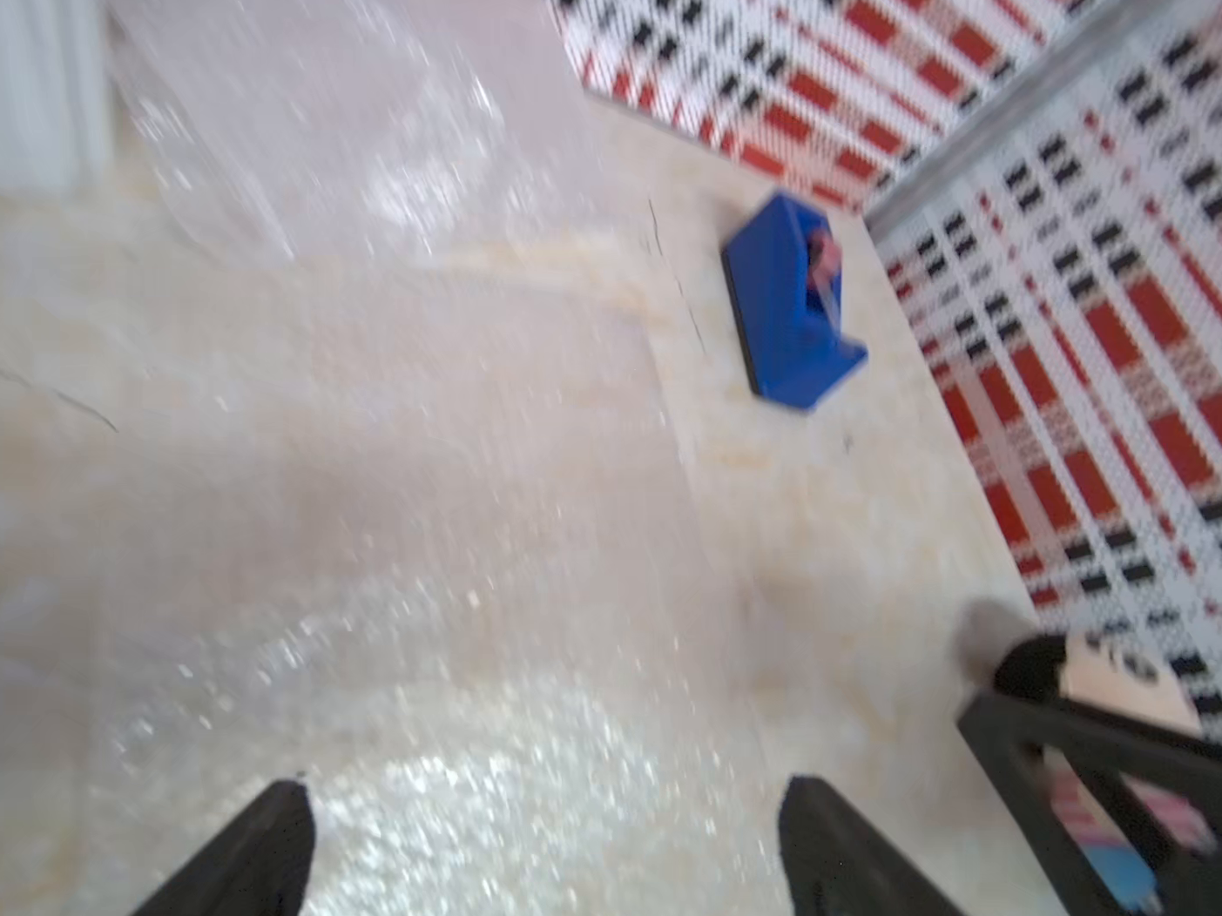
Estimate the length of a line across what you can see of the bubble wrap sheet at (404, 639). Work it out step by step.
Actual size ~ 29.9 cm
Opposite edges: (99, 639), (730, 639)
Apparent size = 730 - 99 = 631 px
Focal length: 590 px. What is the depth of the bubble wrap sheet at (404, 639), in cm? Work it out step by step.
Distance = focal length * actual size / apparent size = 590 * 29.9 / 631 = 28.0 cm
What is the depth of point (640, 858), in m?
0.268
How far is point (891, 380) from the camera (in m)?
0.583
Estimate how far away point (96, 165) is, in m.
0.262
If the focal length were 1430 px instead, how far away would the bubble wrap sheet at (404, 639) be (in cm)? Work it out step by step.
Distance = focal length * actual size / apparent size = 1430 * 29.9 / 631 = 67.8 cm
